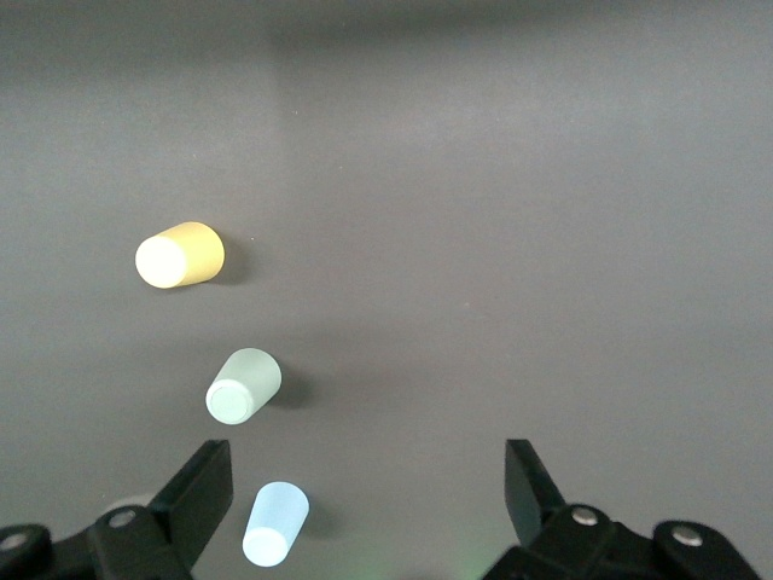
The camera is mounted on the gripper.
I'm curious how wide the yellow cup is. The yellow cup: about 2.6 inches.
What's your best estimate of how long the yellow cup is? Roughly 4.0 inches.
